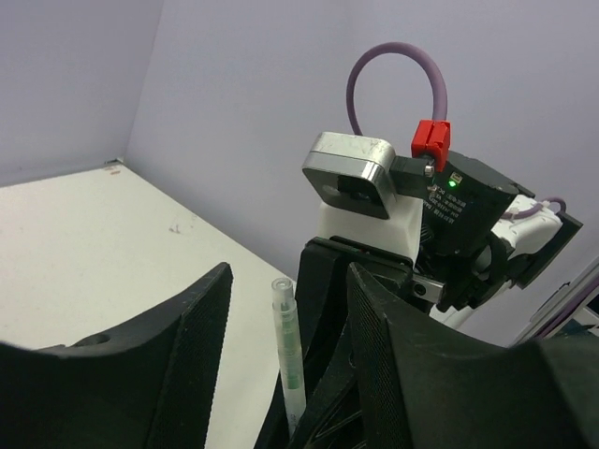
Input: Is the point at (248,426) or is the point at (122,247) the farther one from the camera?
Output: The point at (122,247) is the farther one.
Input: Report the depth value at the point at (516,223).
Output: Looks like 391 millimeters.
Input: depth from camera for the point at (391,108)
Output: Looks like 705 millimeters.
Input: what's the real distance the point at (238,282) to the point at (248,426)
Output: That's roughly 302 millimeters.
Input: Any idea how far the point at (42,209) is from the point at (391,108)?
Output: approx 685 millimeters
